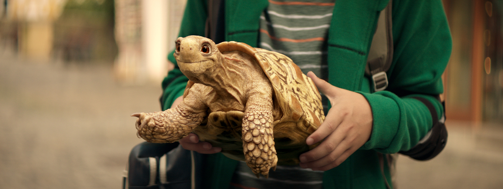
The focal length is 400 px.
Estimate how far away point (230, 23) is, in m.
0.747
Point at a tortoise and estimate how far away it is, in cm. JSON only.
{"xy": [239, 103], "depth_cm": 55.5}
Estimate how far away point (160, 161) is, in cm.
76.1
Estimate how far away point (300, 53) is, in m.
0.766
